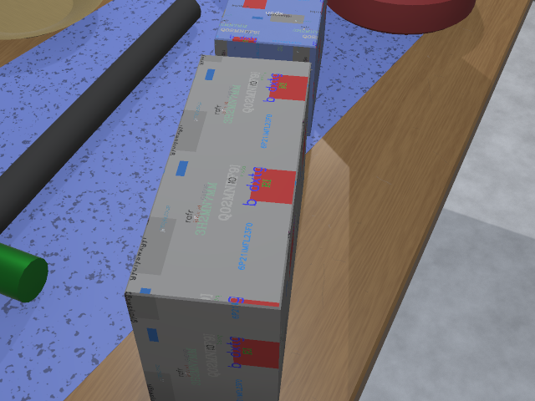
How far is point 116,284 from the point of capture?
39.8 centimetres

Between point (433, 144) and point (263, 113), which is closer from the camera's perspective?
point (263, 113)

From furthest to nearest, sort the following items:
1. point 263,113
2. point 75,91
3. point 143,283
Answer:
1. point 75,91
2. point 263,113
3. point 143,283

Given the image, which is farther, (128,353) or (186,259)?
(128,353)

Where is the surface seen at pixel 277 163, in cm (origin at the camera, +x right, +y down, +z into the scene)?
(0.5, -1.8, 33.0)

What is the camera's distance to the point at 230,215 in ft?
1.00

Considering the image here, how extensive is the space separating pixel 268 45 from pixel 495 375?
783 mm

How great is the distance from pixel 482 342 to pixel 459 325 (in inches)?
1.78

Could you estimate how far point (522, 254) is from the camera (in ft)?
3.94

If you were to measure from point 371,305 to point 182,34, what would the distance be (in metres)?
0.30

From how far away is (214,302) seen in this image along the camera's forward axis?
273 millimetres

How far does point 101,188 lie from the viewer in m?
0.45

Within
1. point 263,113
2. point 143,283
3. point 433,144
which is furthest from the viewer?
point 433,144

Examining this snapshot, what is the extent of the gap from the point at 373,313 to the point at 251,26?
206 millimetres

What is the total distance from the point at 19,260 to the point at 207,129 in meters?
0.13

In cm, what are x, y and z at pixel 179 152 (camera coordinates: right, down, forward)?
(-4.4, -2.4, 33.5)

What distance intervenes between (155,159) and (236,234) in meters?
0.19

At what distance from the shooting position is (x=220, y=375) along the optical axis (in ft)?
1.03

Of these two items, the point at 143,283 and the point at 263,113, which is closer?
the point at 143,283

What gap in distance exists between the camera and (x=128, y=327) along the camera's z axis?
0.38 m

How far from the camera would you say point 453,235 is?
48.47 inches

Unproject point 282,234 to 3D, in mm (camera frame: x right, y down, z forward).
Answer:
(7, 15, 298)

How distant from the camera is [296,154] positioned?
13.15 inches
